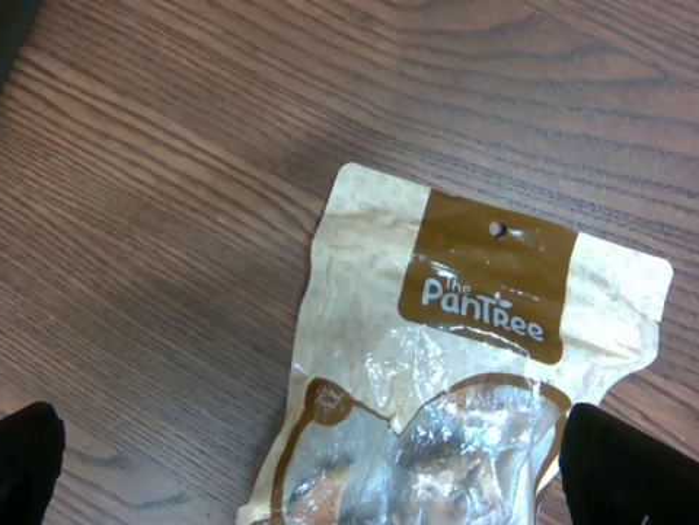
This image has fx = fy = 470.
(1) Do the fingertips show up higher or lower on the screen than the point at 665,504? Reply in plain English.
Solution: In the frame, the fingertips appear higher than the point at 665,504.
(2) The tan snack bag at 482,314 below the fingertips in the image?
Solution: No.
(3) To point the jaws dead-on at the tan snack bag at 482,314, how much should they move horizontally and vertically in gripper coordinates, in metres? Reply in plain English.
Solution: To line the gripper up with the tan snack bag at 482,314 in its own frame, it should move 0.075 m to the right and 0.034 m down.
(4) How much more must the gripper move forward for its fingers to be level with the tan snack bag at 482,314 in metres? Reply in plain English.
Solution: In the gripper's forward direction, the gap from the tips to the tan snack bag at 482,314 measures 0.098 m.
